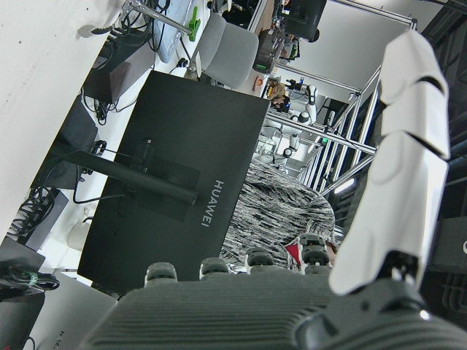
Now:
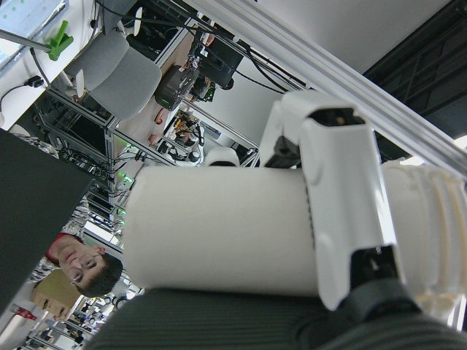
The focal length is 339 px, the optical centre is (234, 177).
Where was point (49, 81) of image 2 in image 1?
[190, 60]
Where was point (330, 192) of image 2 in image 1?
moved
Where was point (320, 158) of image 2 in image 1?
moved
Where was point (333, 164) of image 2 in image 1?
moved
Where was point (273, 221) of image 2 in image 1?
out of view
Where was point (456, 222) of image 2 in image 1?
out of view
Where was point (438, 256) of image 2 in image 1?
out of view
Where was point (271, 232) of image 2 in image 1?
out of view
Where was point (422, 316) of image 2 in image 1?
on the gripper
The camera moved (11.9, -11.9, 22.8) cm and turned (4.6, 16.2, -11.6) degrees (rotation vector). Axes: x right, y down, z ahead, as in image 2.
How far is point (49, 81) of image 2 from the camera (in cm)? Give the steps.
Same point in image 1: (190, 60)
Lens distortion: small
Corrected for the turn = (190, 60) rotated by (-4.6, -16.2, 11.6) degrees = (113, 66)
Parallax in x = 113 - 49 = 64 px
Pixels from centre = 113 - 234 = -121 px
Depth = (focal length × move right - pixels from centre × move ahead) / parallax = (339 × 11.9 - (-121) × 22.8) / 64 = (4034.1 - (-2758.8)) / 64 = 6792.9 / 64 = 106.1 cm
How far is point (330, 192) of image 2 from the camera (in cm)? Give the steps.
Same point in image 1: it moved, so can't triangulate
Depth ≈ 8.9 cm
